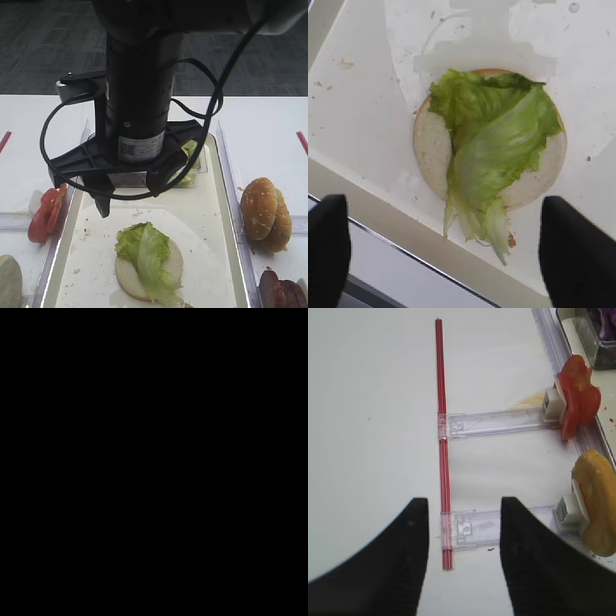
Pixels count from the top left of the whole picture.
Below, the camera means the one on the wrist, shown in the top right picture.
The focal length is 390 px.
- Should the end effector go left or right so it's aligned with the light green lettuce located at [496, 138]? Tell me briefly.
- Confirmed: right.
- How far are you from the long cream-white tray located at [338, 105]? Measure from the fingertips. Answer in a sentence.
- It measures 6.3 inches.
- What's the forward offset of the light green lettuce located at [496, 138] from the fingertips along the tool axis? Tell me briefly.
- About 3.8 inches, forward only.
